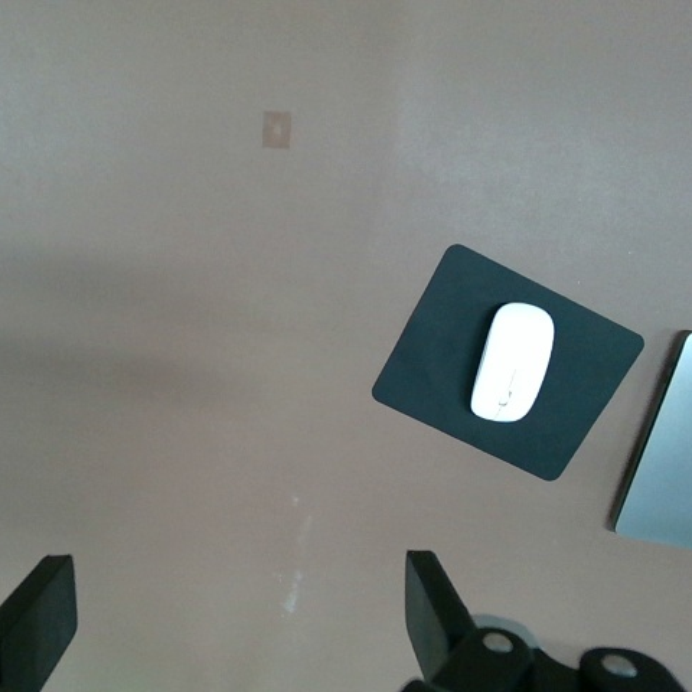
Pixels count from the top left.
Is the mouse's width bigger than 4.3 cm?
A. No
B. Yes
B.
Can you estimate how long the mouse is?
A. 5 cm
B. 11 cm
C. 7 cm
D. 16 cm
B.
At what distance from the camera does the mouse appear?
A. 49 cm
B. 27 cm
A.
